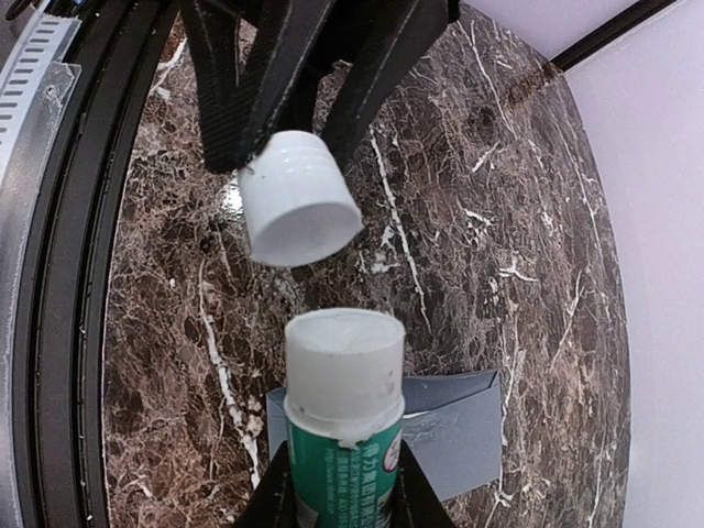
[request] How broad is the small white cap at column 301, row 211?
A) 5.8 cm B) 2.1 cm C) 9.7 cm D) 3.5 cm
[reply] B
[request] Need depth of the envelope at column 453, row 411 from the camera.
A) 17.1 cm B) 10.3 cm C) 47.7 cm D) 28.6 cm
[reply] D
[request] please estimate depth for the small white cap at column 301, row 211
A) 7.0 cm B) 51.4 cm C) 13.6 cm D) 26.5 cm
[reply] A
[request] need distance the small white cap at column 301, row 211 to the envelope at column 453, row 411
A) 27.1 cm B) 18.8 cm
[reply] A
